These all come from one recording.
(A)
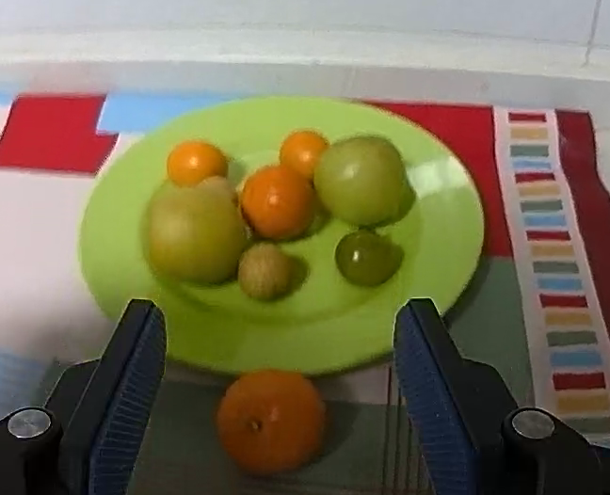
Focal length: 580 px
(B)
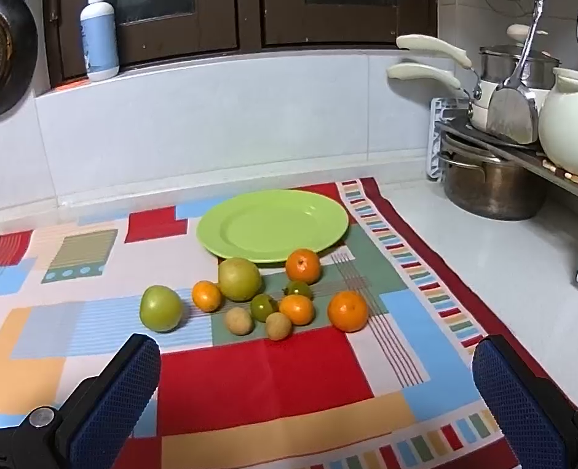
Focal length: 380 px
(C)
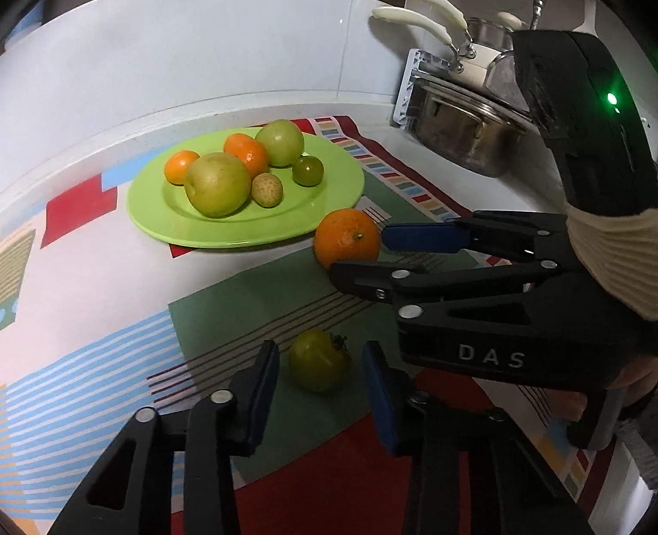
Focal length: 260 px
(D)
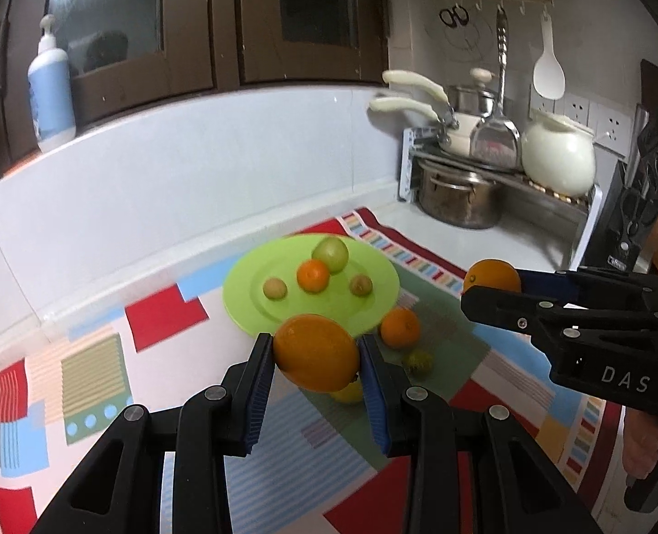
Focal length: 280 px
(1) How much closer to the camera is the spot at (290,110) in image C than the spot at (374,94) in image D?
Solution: 128 mm
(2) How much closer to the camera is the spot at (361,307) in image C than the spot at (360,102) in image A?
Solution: 238 mm
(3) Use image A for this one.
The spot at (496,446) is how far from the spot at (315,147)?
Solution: around 270 mm
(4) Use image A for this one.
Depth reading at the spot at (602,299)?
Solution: around 282 mm
